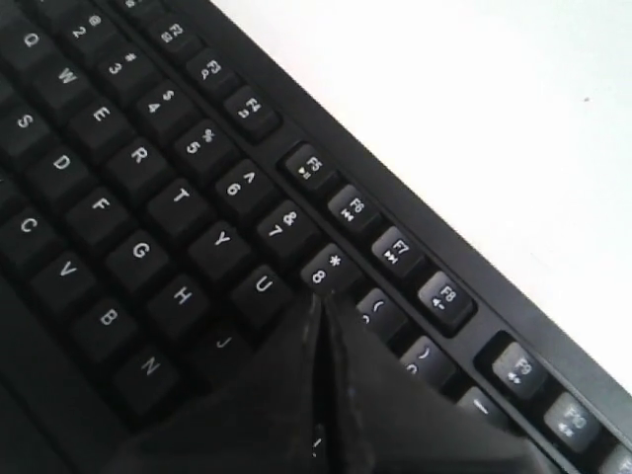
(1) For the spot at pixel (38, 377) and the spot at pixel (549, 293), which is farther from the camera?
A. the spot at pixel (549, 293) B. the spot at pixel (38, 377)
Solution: A
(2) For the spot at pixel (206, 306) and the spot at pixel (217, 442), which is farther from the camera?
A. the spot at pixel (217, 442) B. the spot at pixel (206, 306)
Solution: B
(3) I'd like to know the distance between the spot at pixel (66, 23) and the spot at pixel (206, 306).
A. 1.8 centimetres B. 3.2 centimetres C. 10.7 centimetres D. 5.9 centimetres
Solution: C
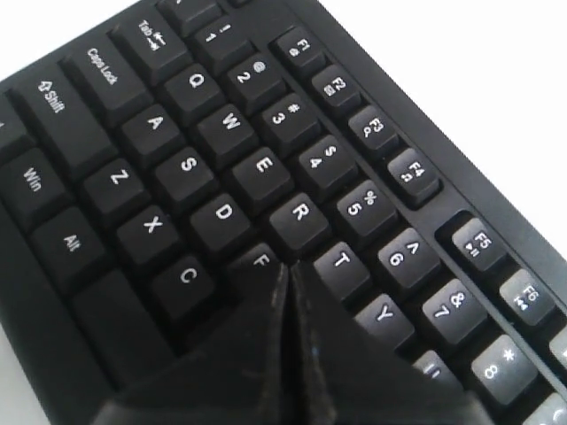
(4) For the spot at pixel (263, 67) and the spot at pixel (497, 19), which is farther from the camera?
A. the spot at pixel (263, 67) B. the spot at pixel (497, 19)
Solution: B
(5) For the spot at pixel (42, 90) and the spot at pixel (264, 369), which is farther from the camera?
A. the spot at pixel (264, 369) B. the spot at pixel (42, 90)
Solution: B
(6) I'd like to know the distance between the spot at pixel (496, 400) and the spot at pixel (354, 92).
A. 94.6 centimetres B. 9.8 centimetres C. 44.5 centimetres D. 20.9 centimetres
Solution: B
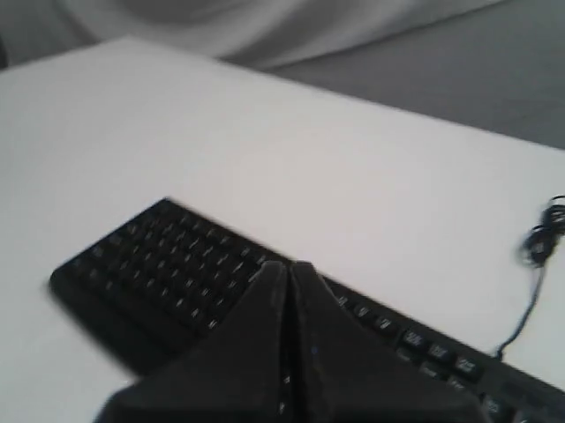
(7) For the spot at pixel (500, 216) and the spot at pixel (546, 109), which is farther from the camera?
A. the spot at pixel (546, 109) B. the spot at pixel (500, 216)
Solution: A
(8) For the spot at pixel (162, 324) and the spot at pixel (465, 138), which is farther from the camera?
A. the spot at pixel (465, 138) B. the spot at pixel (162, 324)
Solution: A
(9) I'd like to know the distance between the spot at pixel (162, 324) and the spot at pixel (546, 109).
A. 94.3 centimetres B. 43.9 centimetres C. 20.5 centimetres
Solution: A
